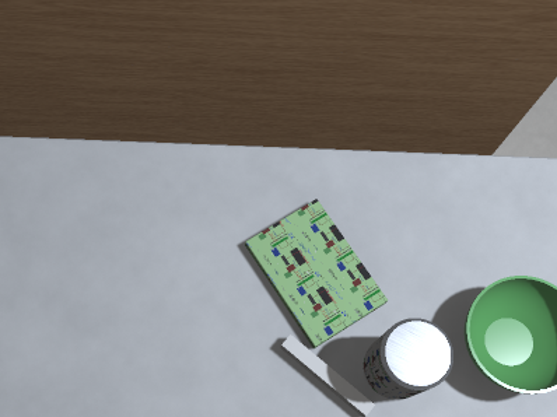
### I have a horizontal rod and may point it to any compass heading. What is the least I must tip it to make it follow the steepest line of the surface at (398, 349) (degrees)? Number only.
0

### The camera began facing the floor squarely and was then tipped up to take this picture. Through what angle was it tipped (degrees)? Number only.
20

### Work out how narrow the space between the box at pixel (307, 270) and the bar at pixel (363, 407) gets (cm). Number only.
0.8

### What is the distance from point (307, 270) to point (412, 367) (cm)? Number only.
18.1

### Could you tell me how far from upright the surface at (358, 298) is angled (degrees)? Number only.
90

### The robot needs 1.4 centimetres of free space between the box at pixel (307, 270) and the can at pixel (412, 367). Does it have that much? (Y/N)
Y

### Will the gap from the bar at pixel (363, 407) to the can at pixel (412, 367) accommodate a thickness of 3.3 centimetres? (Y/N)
N

